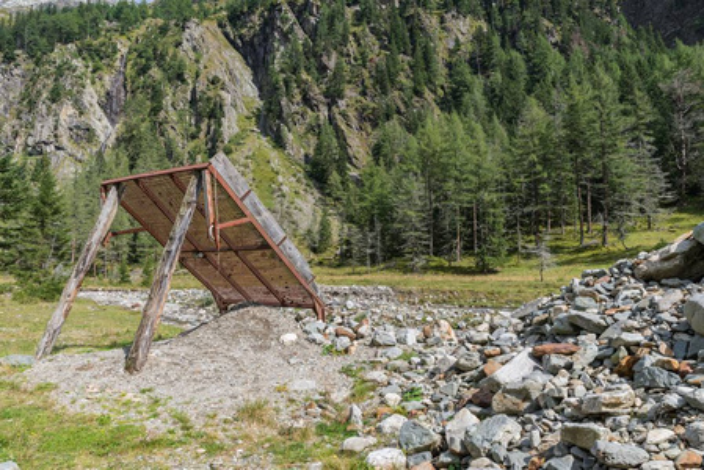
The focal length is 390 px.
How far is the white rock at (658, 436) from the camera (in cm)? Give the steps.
Endpoints: (645, 437), (675, 434)
Real size ≈ 38.7 cm
Size in the image = √((675 − 645)² + (437 − 434)²) = 30 px
Distance from the camera = focal length × real size / size in the image = 390 × 38.7 / 30 = 503.1 cm
